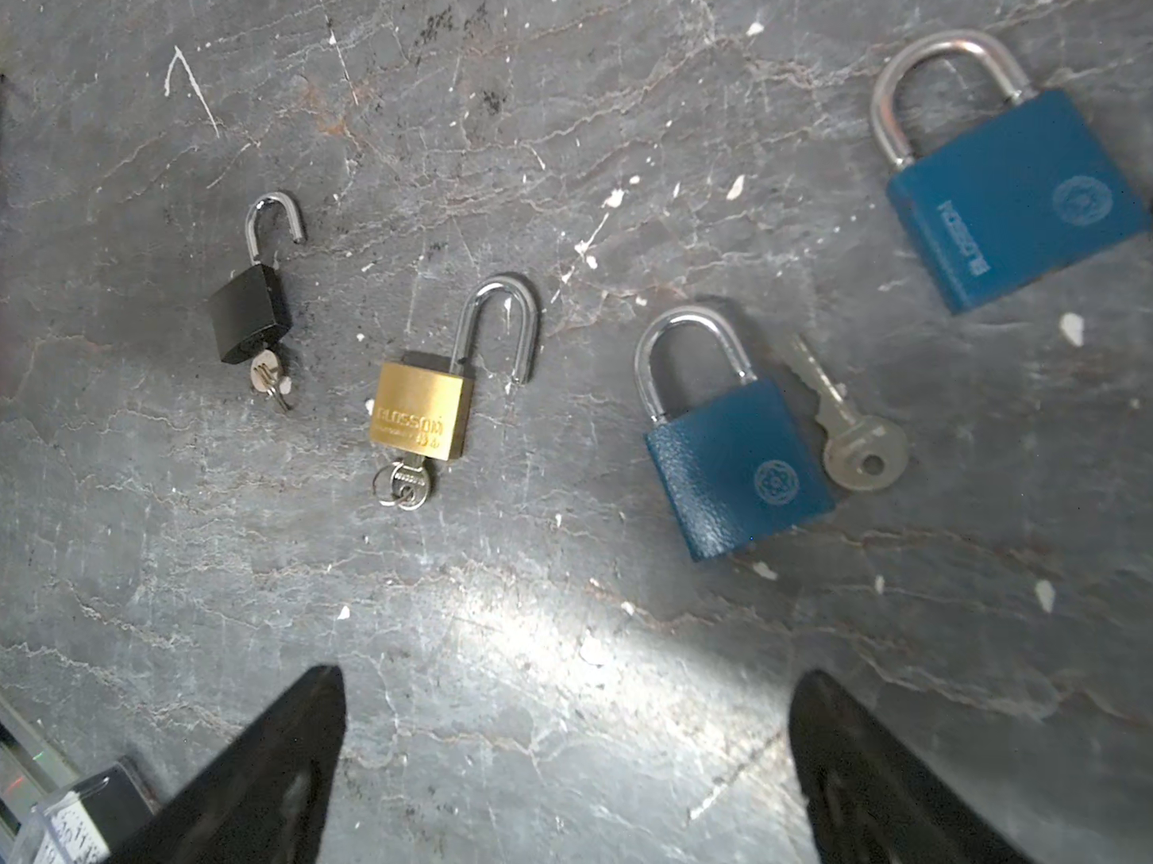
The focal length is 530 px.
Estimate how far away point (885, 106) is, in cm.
13.5
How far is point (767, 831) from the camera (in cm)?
13.6
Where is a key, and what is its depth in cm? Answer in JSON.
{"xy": [864, 442], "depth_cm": 13.5}
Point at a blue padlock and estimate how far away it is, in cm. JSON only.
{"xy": [742, 478], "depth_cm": 13.3}
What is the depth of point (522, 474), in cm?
17.4
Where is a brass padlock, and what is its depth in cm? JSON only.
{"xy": [419, 399], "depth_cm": 18.1}
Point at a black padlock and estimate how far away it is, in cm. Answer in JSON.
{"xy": [249, 313], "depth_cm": 21.9}
